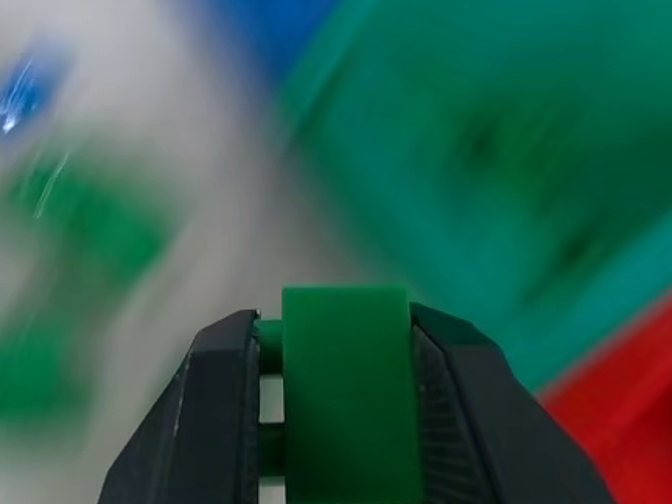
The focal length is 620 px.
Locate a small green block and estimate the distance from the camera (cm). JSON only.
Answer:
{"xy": [346, 394], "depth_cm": 8.7}

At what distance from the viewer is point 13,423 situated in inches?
5.68

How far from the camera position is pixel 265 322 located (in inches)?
3.79

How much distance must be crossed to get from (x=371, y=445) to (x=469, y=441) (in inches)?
0.90

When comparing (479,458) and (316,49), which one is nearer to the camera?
(479,458)

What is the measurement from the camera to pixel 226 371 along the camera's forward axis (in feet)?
0.242

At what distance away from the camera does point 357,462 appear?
83mm

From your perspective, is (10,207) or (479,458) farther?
(10,207)

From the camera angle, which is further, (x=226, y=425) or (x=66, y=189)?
(x=66, y=189)

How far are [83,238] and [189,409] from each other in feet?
0.446

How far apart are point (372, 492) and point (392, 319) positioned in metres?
0.025

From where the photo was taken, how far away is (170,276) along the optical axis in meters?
0.199

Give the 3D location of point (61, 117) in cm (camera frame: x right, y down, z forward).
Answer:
(-10.9, -5.4, 23.9)

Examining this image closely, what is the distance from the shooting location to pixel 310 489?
0.082 metres

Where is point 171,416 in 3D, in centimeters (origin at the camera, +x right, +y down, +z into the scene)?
(-1.8, 1.8, 6.7)

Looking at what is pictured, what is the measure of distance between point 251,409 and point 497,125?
0.592ft

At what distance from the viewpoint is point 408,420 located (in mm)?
85

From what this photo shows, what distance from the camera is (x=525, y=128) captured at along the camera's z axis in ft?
0.753
